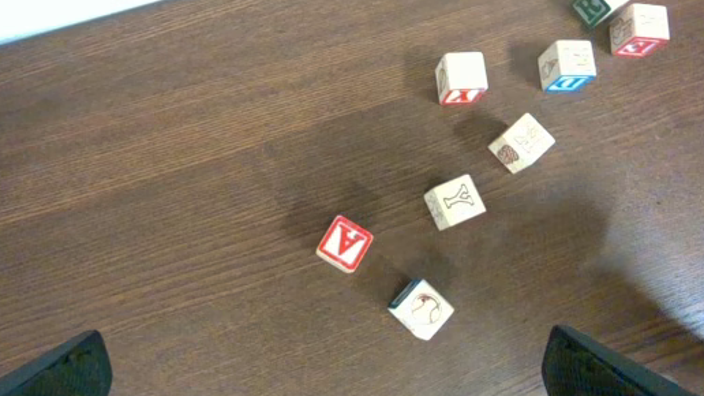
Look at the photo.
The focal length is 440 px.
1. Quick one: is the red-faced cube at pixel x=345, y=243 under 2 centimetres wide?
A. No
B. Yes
A
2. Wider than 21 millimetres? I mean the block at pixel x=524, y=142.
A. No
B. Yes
B
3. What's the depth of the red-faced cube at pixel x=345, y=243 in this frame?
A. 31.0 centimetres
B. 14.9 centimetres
A
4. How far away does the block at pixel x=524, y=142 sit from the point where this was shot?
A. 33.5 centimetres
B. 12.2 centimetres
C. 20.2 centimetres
A
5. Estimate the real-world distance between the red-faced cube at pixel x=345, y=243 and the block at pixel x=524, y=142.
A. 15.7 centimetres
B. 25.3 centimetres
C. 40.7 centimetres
A
